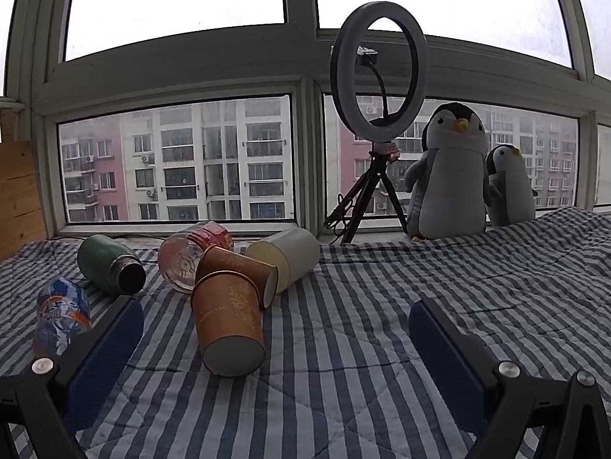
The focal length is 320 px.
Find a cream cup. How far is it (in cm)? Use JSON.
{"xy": [285, 259], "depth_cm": 39.5}
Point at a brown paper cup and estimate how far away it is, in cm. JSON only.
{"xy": [227, 327], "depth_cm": 24.4}
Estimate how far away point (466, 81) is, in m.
0.593
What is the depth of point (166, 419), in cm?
19.5
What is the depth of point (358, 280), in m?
0.437
